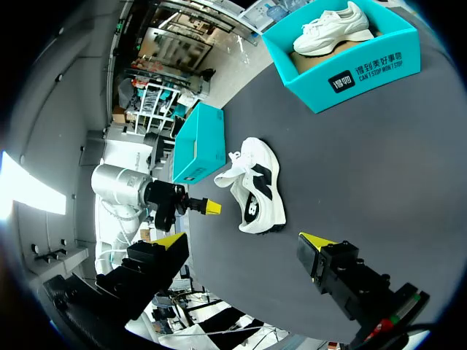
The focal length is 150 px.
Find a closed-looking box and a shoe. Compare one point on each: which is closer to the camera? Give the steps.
Closed-looking box: at (201, 142), depth ≈ 58.7 cm
Shoe: at (257, 188), depth ≈ 38.0 cm
Compare the depths: 38.0 < 58.7
Closer: shoe
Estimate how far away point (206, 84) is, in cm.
297.1
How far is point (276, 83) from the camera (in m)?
0.457
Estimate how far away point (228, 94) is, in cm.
228.3
